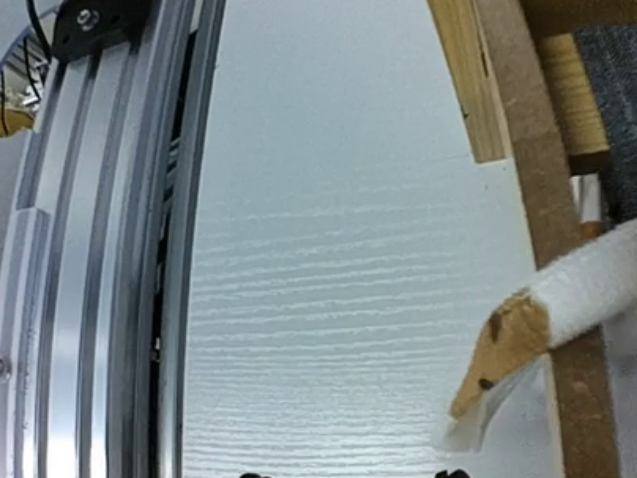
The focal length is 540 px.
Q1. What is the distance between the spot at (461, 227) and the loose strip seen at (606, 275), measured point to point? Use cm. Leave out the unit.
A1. 11.9

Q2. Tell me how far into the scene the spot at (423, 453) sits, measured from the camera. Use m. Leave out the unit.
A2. 0.174

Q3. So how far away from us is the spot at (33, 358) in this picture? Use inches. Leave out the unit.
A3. 9.3

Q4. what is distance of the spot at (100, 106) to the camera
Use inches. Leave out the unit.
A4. 10.6

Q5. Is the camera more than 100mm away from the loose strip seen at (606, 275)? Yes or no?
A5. No

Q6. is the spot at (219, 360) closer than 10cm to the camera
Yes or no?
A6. No

